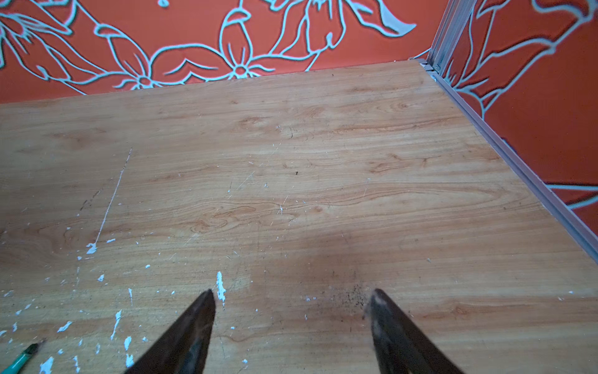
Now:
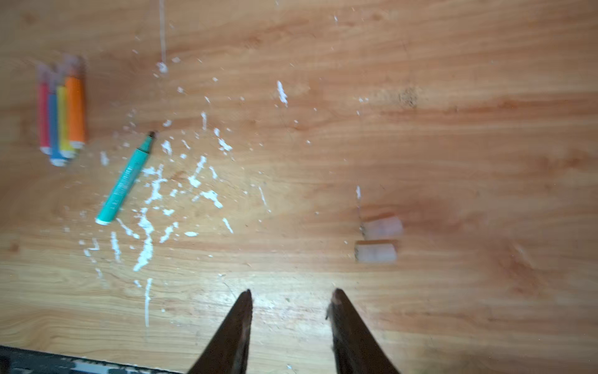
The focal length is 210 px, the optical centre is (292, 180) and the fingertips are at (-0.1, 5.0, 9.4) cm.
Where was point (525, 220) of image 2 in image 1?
out of view
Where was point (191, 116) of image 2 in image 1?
[101, 316]
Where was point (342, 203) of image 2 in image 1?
out of view
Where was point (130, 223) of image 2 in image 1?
out of view
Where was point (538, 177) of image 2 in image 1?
out of view
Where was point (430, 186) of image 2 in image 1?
out of view
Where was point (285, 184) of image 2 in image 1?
out of view
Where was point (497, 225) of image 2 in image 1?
out of view
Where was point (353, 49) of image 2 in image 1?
[298, 239]
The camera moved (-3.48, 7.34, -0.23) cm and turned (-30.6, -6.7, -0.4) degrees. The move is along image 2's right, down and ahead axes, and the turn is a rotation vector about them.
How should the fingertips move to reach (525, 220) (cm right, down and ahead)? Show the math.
Same point in image 1: out of view, so can't triangulate
Depth ≈ 18.9 cm
Right of the camera ≈ 21.1 cm
Down from the camera ≈ 3.3 cm
Offset = (right, down, depth) − fingertips = (21.1, 3.3, 18.9) − (-0.1, 5.0, 9.4) = (21.2, -1.7, 9.5) cm
Between the fingers? no
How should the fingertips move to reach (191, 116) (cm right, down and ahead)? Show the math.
Same point in image 1: (101, 316)
Lens distortion: small, but non-square pixels can throw off triangulation
Depth ≈ 26.8 cm
Right of the camera ≈ -12.9 cm
Down from the camera ≈ -7.7 cm
Offset = (right, down, depth) − fingertips = (-12.9, -7.7, 26.8) − (-0.1, 5.0, 9.4) = (-12.8, -12.7, 17.4) cm
Between the fingers? no
